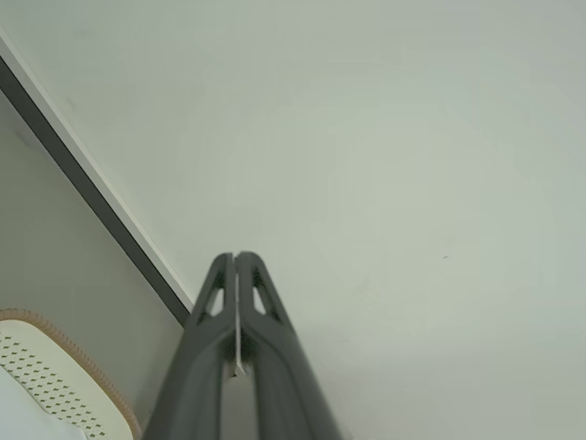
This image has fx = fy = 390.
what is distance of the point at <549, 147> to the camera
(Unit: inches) 27.0 inches
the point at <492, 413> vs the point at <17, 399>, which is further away the point at <492, 413>
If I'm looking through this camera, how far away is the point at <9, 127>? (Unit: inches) 23.3 inches
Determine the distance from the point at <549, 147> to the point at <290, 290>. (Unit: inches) 20.6 inches
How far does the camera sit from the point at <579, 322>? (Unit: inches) 35.5 inches
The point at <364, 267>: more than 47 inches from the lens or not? no
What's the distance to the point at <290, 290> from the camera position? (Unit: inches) 33.6 inches
